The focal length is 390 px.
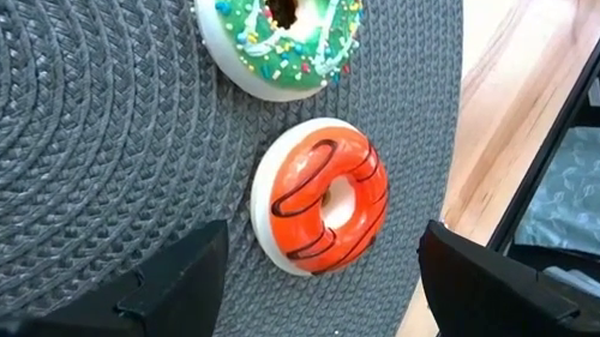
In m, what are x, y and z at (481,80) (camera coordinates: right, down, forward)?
(0.091, -0.044, 0.197)

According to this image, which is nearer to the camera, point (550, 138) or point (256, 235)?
point (256, 235)

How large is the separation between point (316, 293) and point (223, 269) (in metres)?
0.056

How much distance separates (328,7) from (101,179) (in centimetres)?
7.4

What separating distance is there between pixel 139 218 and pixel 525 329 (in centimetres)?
8.9

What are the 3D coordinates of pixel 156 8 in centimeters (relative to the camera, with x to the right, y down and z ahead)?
(-3.6, -4.0, 9.8)

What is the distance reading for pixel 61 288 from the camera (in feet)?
0.304

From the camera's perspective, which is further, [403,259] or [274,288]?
[403,259]

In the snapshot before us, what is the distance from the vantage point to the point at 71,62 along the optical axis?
8.8cm

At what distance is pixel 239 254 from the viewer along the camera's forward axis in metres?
0.122

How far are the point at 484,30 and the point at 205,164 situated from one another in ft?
0.513

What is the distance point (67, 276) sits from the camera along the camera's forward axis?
0.306 ft

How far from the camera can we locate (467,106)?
191 millimetres

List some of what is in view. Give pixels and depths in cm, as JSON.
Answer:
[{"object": "red donut", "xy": [322, 200], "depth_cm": 11.7}]

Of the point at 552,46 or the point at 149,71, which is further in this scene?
the point at 552,46

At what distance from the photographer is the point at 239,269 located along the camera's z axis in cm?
12.3

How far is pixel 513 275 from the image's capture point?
0.072m

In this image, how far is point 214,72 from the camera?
10.9 centimetres
